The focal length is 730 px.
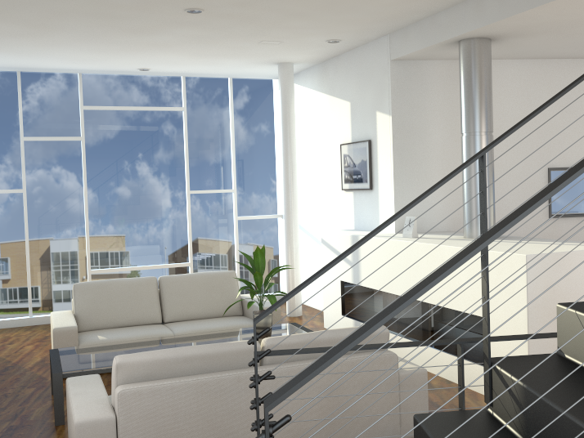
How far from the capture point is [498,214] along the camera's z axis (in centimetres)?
574

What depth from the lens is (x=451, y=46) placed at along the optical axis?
5.11 metres

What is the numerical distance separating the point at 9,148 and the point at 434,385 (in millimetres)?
4694

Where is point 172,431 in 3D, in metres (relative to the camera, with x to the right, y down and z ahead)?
(-0.49, 0.88, 3.04)

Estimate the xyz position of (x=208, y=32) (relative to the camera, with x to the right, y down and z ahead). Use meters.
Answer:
(-0.62, -1.39, 5.42)

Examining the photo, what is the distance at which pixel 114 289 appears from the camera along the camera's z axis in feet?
18.5

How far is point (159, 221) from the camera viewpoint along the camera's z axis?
7.50 metres

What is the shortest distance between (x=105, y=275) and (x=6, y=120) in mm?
1743

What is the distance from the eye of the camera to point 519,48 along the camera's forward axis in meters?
5.23

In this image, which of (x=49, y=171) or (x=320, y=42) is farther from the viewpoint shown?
(x=49, y=171)

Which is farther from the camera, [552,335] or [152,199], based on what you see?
[152,199]

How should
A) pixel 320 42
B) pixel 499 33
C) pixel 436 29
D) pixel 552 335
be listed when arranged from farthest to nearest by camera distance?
pixel 320 42 → pixel 436 29 → pixel 499 33 → pixel 552 335

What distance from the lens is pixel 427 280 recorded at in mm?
1383

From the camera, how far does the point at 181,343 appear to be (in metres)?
4.57

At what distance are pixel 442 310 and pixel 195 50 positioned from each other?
10.1 feet

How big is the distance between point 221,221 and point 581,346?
19.1 feet

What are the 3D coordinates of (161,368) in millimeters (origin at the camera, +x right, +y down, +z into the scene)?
(-546, 631, 3094)

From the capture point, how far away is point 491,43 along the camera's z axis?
4862mm

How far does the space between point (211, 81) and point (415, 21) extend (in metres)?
3.01

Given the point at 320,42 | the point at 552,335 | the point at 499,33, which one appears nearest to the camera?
the point at 552,335

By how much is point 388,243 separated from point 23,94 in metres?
3.97

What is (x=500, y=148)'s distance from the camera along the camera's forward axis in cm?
571

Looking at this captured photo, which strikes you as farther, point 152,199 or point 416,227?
point 152,199
